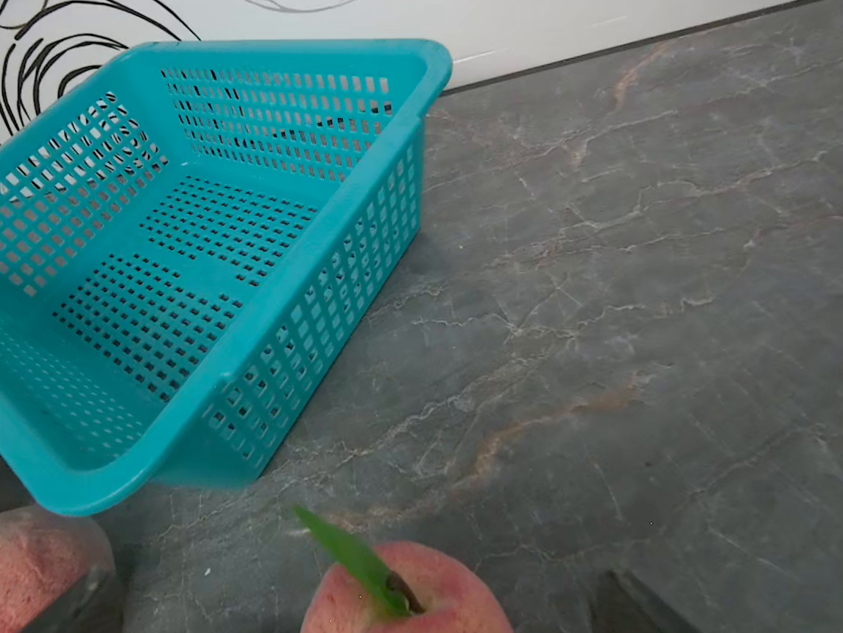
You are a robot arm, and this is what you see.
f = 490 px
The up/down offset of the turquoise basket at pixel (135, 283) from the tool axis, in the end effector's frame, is 11.1 cm down.
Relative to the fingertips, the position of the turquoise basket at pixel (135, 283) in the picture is higher.
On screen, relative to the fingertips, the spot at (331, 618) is lower.
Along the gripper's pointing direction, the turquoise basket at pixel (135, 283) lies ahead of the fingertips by 28.7 cm.
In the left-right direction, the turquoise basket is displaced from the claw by 18.4 cm to the left.
